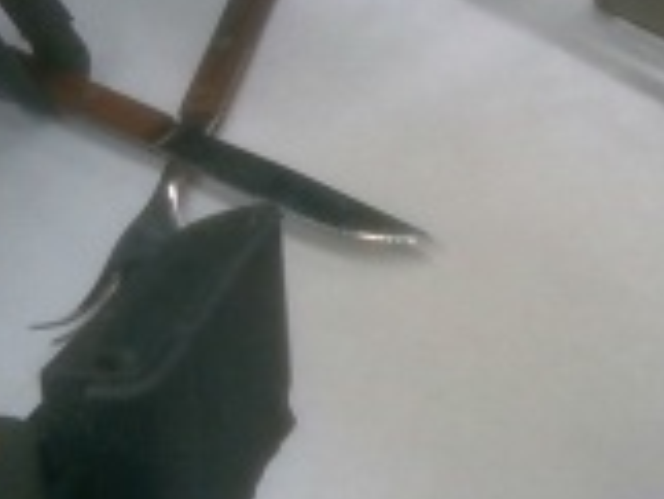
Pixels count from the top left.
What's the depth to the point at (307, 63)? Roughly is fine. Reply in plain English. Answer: The photo places the point at (307, 63) at a depth of 0.33 meters.
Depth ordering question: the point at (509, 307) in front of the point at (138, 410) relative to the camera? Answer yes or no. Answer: no
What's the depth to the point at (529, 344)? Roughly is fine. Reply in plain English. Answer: From where the picture was taken, the point at (529, 344) is about 0.23 meters away.
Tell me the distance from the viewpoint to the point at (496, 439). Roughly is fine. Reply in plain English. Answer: The point at (496, 439) sits 0.21 meters from the camera.
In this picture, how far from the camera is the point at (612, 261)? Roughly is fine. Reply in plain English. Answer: Looking through the camera, the point at (612, 261) is about 0.24 meters away.
